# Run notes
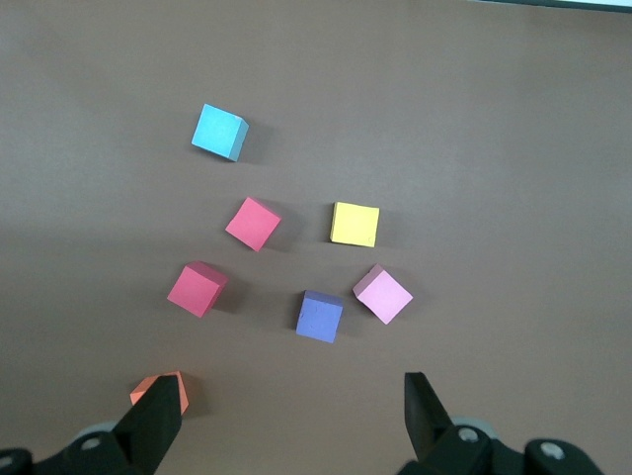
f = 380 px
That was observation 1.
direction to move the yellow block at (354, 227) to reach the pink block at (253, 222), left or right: left
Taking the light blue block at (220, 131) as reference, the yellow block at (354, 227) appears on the right side in the photo.
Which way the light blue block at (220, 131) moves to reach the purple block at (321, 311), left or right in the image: right.
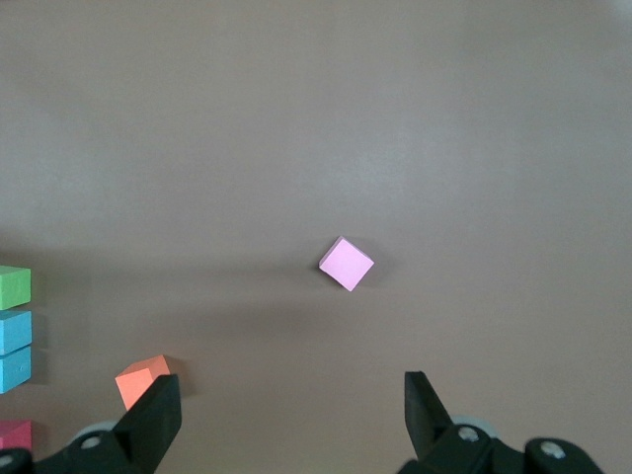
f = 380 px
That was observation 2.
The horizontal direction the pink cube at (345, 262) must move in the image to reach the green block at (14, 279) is left.
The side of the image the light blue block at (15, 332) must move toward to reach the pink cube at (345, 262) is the right.
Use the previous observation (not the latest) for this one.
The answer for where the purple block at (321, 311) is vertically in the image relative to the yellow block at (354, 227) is down.
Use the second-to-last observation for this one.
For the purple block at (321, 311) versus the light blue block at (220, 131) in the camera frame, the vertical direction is down.
